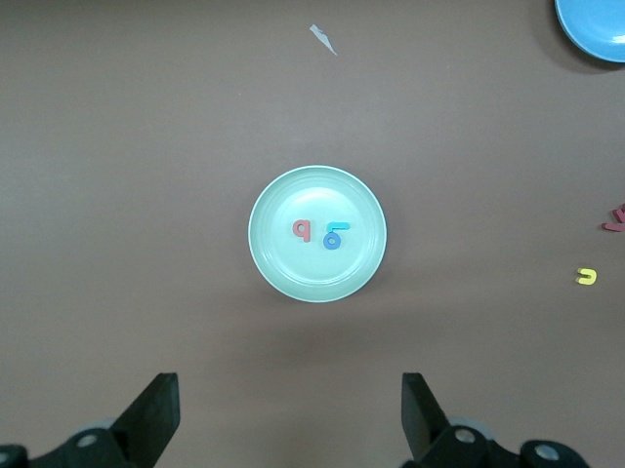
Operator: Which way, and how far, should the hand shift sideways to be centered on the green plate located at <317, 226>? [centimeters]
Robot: Right by 1.3 centimeters
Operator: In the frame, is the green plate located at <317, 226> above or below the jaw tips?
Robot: Above
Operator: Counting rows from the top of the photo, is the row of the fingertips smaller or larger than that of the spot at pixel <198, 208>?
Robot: Larger
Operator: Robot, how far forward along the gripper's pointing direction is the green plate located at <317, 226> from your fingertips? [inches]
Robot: Around 15.7 inches
